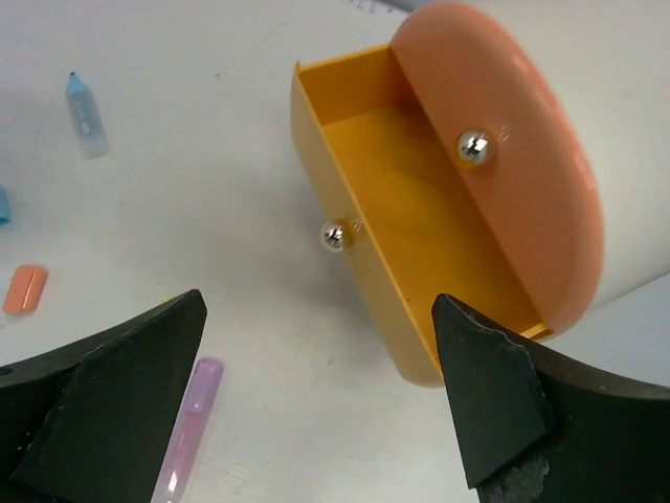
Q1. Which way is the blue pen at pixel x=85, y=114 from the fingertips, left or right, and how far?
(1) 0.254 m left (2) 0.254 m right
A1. (1)

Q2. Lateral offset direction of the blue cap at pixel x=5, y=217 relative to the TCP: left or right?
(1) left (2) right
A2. (1)

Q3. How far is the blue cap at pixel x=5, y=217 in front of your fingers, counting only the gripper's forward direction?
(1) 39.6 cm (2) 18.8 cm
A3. (2)

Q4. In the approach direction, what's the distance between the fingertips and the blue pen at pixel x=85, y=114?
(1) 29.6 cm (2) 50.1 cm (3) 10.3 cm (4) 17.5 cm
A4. (1)

